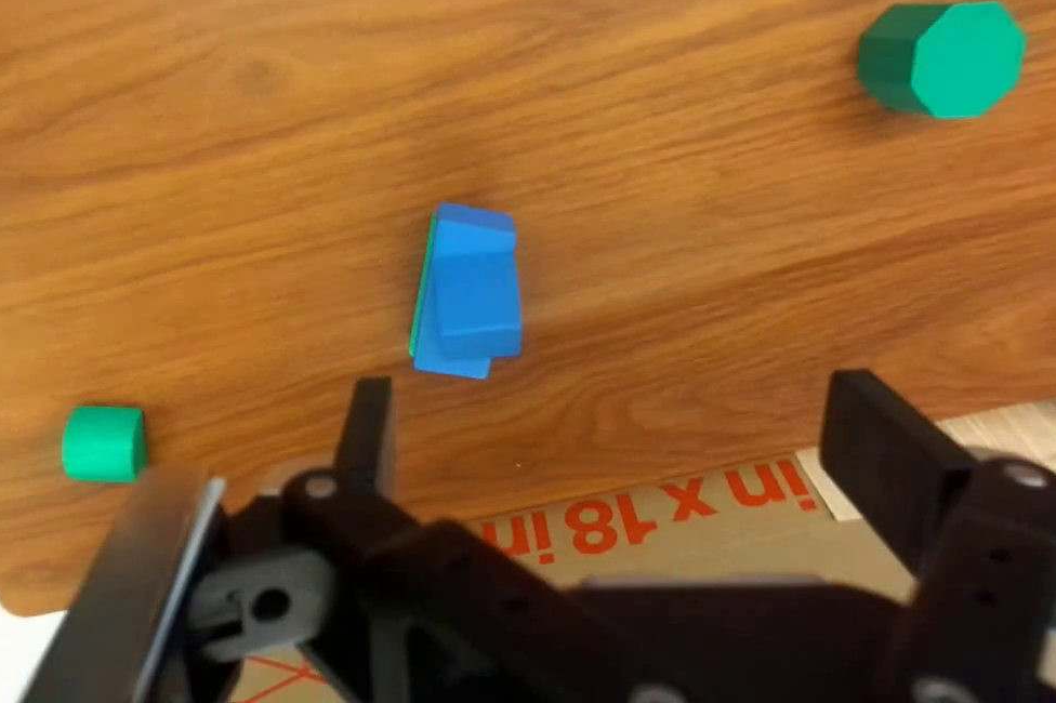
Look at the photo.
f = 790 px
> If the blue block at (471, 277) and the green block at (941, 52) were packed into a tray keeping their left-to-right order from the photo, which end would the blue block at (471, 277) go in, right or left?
left
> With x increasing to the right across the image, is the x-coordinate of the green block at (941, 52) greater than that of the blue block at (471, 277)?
yes
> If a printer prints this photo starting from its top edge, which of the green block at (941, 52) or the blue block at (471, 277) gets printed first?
the green block
